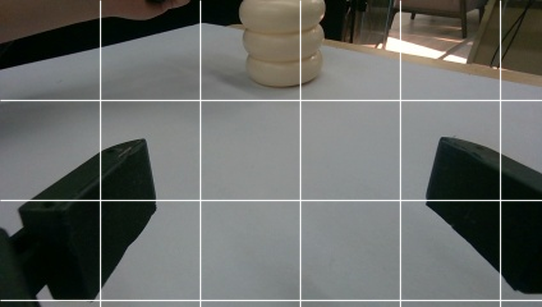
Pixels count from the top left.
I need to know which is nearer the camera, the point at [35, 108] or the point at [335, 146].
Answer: the point at [335, 146]
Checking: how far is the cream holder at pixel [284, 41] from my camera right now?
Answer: approximately 31.6 cm
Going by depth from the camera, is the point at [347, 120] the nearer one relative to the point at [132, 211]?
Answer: no
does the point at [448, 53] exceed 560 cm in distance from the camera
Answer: no
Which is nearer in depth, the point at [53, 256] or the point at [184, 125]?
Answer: the point at [53, 256]
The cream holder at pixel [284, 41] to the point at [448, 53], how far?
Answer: approximately 266.8 cm
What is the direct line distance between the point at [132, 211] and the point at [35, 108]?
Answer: approximately 38.5 cm
